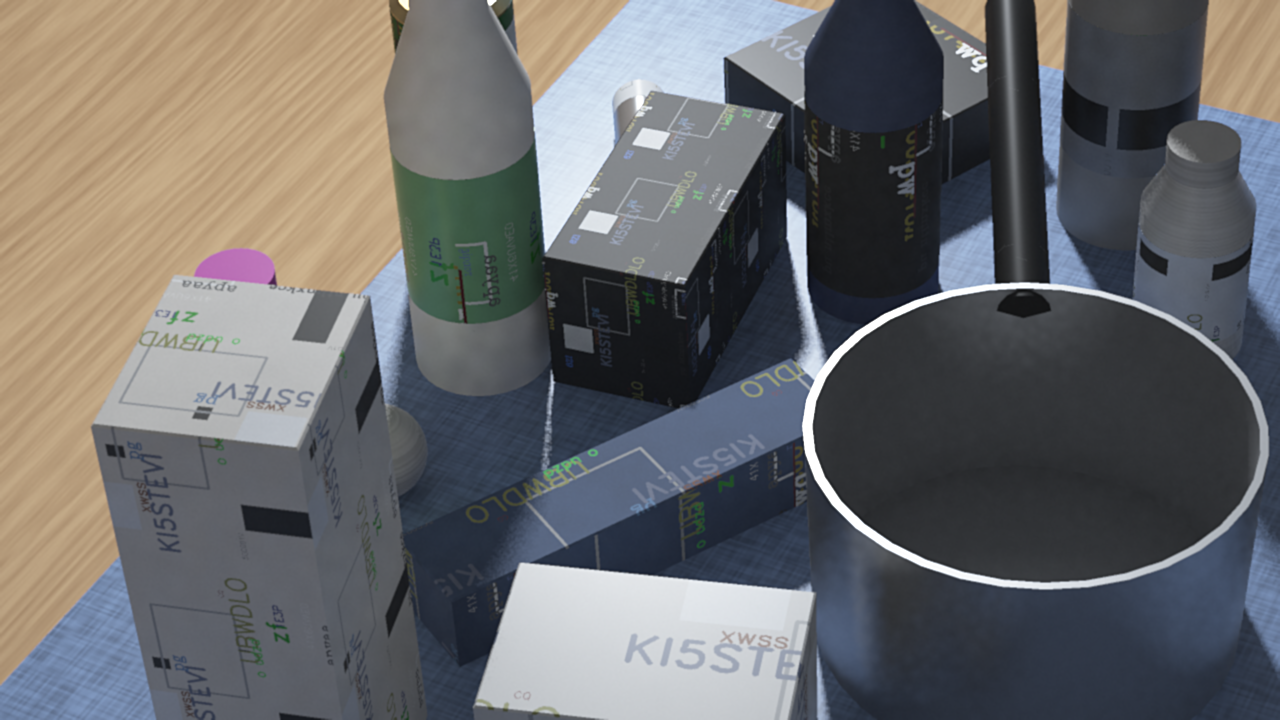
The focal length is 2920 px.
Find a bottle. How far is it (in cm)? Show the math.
Position in the image: (1198, 234)
Edge pixels: (1138, 230), (1252, 243)
Size in pixels = sqrt((1252 - 1138)^2 + (243 - 230)^2) = 115 px
Real size: about 4.7 cm
Depth = focal length * real size / size in pixels = 2920 * 4.7 / 115 = 119.3 cm
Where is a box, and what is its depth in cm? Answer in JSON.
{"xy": [617, 506], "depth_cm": 113.8}
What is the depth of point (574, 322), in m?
1.227
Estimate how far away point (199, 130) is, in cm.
263.9
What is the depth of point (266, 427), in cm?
92.5
